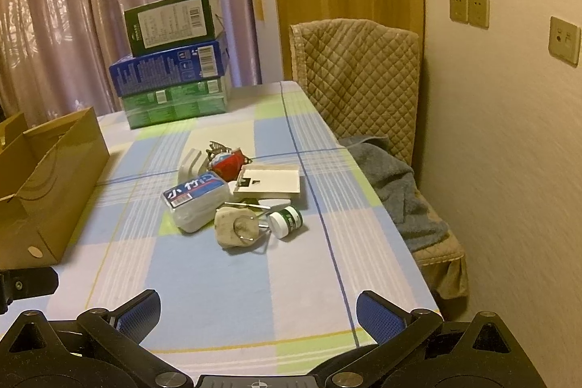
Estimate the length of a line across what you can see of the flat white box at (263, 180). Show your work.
Physical size ≈ 9.3 cm
Endpoints: (236, 182), (300, 179)
Size in pixels = √((300 − 236)² + (182 − 179)²) = 64 px
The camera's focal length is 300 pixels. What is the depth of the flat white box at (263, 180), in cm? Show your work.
Depth = focal length × physical size / size in pixels = 300 × 9.3 / 64 = 43.6 cm
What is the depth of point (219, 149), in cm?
52.4
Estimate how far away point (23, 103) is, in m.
1.457
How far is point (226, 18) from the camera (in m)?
1.405
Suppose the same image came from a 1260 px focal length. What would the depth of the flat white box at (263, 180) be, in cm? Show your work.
Depth = focal length × physical size / size in pixels = 1260 × 9.3 / 64 = 183.1 cm
